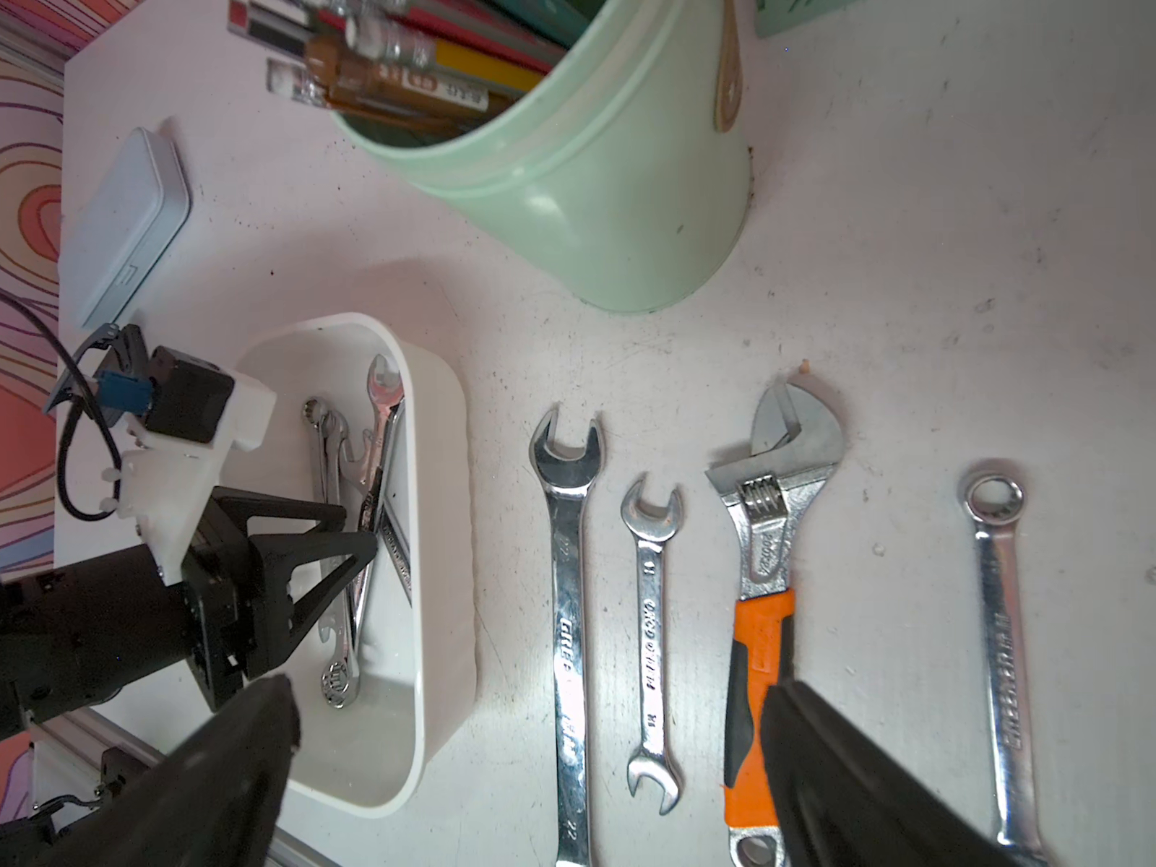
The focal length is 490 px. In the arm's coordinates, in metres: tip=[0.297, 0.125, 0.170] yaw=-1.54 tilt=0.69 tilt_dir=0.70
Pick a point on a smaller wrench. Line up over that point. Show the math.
Smaller wrench: pixel (992, 495)
Where the gripper would land: (692, 564)
Gap right in the picture ≈ 0.113 m
Gap up in the picture ≈ 0.036 m
Picture right, in the arm's axes = (cos(yaw), sin(yaw)) = (cos(-1.54), sin(-1.54)) = (0.031, -1.000)
Picture up, in the arm's axes = (-sin(yaw), cos(yaw)) = (1.000, 0.031)
Move = gap right × picture right + gap up × picture up = 0.113 × (0.031, -1.000) + 0.036 × (1.000, 0.031) = (0.040, -0.112) m
Target = tip + move = (0.297, 0.125) + (0.040, -0.112) = (0.337, 0.013) m
Length of the move = √(0.040² + (-0.112)²) = 0.119 m
Lined up before the move (within 0.02 m)? 0.119 ≥ 0.02, so no
